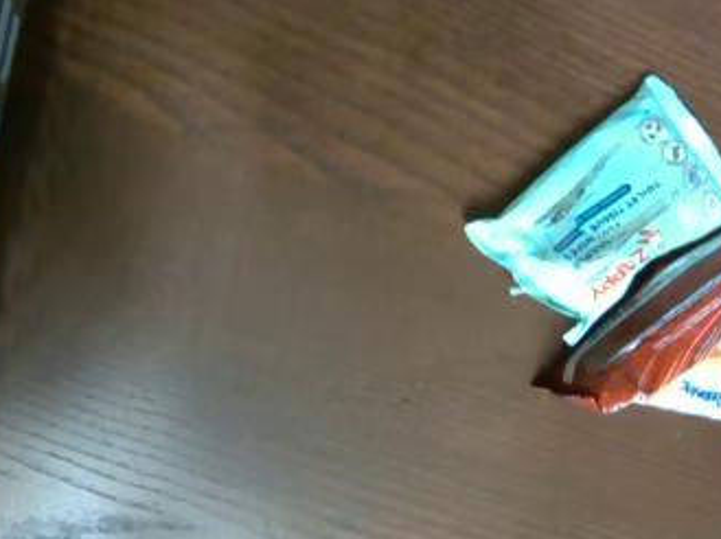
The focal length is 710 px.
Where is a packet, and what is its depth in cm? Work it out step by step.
Pixel: (641, 189)
Edges: (521, 292), (708, 139)
Size in pixels = sqrt((708 - 521)^2 + (292 - 139)^2) = 242 px
Physical size: about 12.4 cm
Distance from the camera = focal length * physical size / size in pixels = 710 * 12.4 / 242 = 36.4 cm
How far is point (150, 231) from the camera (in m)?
0.334
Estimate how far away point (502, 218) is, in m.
0.339
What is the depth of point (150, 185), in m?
0.332
